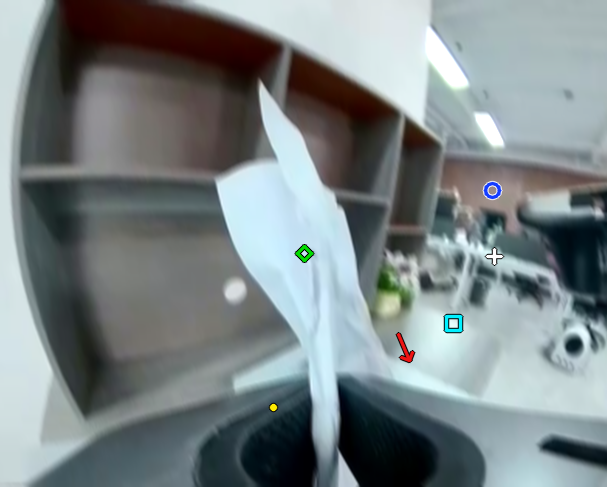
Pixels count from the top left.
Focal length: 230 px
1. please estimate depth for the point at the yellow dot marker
7.3 centimetres, roughly.
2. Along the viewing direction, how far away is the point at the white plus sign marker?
The point at the white plus sign marker sits about 199.0 centimetres away.
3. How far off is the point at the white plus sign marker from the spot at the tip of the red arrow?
Around 233.2 centimetres, point to point.
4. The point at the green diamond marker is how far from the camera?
I'd estimate 11.0 centimetres.
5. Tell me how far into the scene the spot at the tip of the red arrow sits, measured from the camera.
Maybe 46.4 centimetres.
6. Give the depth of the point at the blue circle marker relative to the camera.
The point at the blue circle marker sits about 370.1 centimetres away.
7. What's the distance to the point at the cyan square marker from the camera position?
The point at the cyan square marker sits about 64.9 centimetres away.
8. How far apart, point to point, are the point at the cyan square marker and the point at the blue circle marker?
Approximately 459.3 centimetres.
